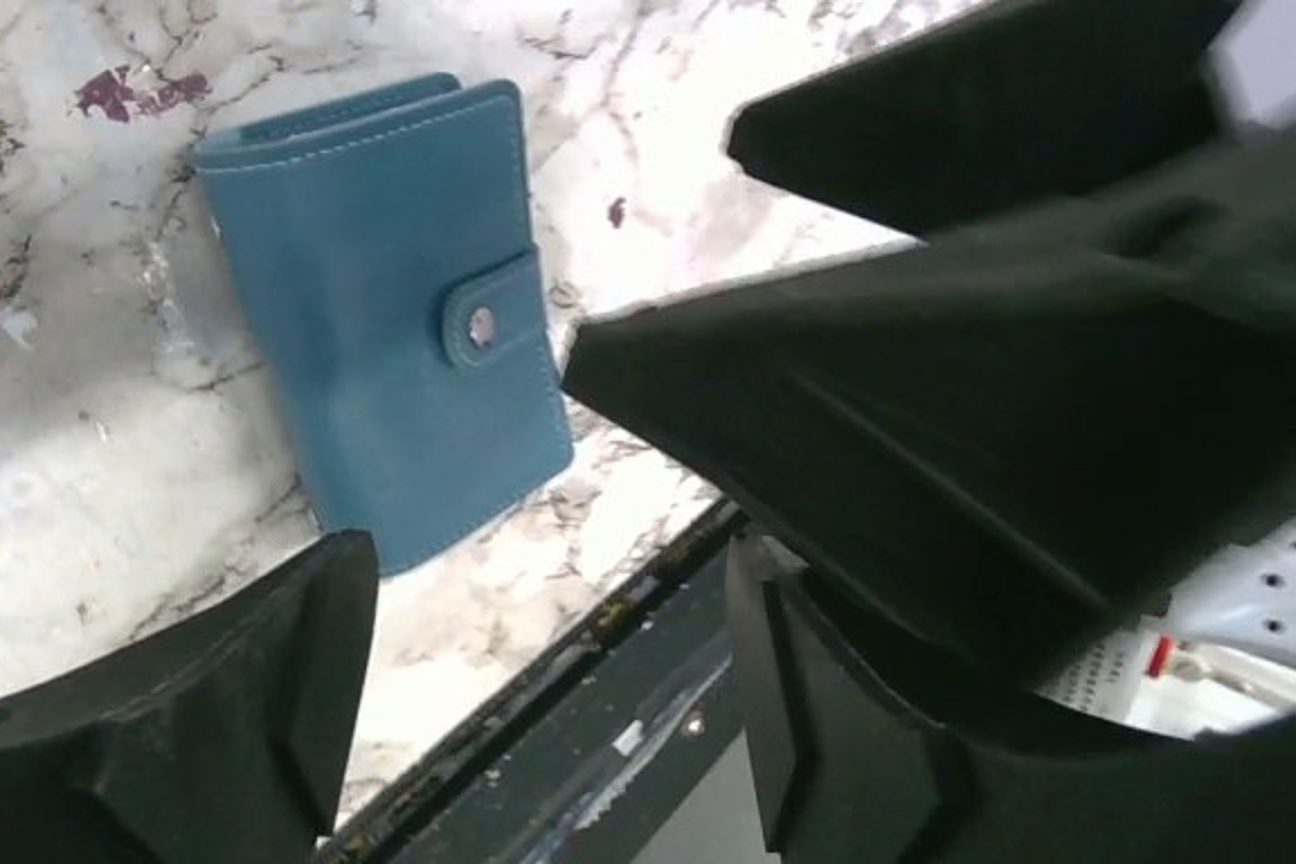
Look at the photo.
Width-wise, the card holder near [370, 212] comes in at 7 cm.
